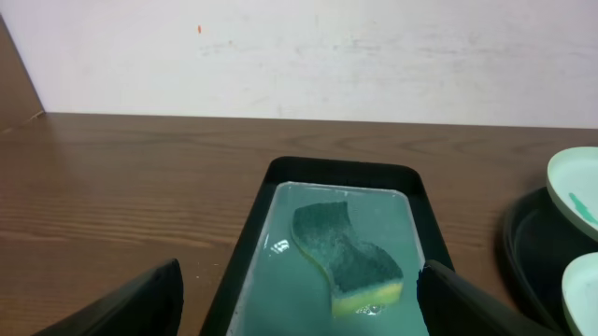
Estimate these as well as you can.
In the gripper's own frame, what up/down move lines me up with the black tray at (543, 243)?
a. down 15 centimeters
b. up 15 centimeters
a.

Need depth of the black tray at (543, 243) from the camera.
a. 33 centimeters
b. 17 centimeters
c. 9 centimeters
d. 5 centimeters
a.

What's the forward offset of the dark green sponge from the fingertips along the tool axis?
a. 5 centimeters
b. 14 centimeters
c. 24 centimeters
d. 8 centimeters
b.

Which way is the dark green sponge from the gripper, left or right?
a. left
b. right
b.

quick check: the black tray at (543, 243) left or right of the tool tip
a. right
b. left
a.

